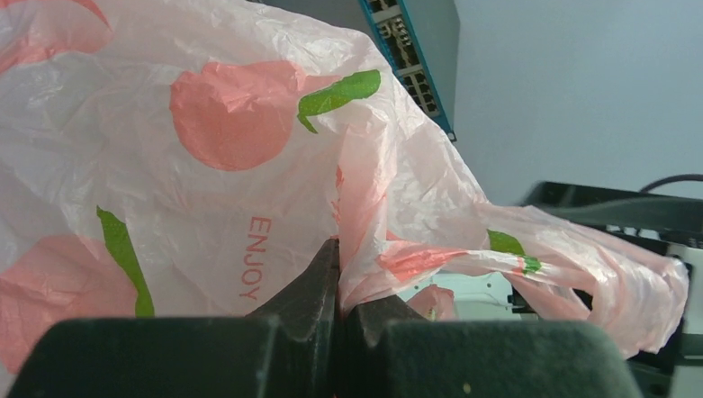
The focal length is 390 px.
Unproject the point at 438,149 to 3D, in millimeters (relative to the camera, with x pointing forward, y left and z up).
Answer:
(152, -34, 19)

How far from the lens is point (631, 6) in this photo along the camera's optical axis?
60.3cm

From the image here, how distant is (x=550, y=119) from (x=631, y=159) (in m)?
0.173

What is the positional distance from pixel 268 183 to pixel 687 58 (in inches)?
30.05

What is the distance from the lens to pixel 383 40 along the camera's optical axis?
415 millimetres

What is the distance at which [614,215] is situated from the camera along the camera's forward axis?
0.837 ft

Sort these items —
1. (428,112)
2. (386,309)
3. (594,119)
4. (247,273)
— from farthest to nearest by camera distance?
(594,119), (428,112), (247,273), (386,309)

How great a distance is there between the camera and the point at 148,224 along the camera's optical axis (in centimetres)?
16.9

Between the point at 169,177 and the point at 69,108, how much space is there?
0.221 feet

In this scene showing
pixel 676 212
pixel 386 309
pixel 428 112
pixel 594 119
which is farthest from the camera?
pixel 594 119

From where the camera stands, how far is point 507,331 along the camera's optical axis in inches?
1.30

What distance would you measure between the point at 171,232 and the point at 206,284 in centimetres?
2.8

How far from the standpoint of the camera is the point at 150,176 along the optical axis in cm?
17.0

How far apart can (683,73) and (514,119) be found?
26.1 centimetres

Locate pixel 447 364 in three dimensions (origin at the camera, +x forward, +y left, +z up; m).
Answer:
(0.031, -0.008, -0.013)

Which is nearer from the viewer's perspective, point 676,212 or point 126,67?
point 126,67

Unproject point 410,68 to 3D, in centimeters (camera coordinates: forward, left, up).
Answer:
(43.3, -6.6, 14.5)

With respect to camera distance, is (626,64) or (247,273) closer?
(247,273)

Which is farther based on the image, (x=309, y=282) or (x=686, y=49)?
(x=686, y=49)

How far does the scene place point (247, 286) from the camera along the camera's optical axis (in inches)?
6.22

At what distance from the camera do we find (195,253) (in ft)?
0.542

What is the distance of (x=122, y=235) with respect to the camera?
0.169 m
